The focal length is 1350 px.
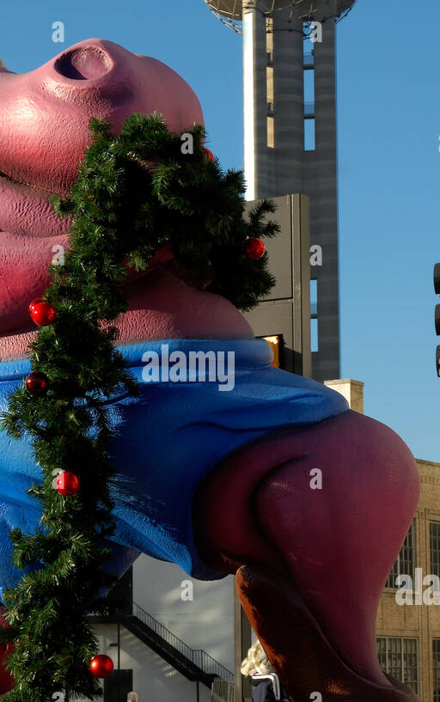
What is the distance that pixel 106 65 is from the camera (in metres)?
5.18

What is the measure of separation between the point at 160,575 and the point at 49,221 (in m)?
29.6

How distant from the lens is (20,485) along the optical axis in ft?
16.7

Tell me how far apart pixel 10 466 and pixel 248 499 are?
90cm

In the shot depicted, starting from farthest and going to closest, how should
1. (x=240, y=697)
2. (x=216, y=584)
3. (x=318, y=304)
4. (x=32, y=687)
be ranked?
(x=318, y=304)
(x=216, y=584)
(x=240, y=697)
(x=32, y=687)

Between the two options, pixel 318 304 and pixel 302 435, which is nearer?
pixel 302 435

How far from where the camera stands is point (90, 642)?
473 cm

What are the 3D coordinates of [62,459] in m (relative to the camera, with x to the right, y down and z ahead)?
(-0.56, 0.38, 4.75)

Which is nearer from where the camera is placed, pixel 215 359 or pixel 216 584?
pixel 215 359

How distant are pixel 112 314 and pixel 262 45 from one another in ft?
189

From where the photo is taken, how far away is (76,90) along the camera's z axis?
5101 mm

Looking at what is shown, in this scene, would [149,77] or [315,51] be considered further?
[315,51]

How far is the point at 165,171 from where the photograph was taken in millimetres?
4797

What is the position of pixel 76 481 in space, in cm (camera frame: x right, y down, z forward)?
(-50, 45, 467)

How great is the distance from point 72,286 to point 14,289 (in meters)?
0.28

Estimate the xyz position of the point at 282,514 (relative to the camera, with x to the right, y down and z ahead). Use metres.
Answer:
(0.23, 0.61, 5.01)

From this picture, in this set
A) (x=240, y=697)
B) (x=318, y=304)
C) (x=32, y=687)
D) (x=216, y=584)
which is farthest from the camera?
(x=318, y=304)

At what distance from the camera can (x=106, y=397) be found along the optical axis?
4891 millimetres

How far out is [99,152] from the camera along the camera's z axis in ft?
16.1

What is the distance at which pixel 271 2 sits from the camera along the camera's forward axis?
2390 inches

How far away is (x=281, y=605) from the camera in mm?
5057

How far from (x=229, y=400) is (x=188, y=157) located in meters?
0.91

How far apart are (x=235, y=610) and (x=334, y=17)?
56.6m
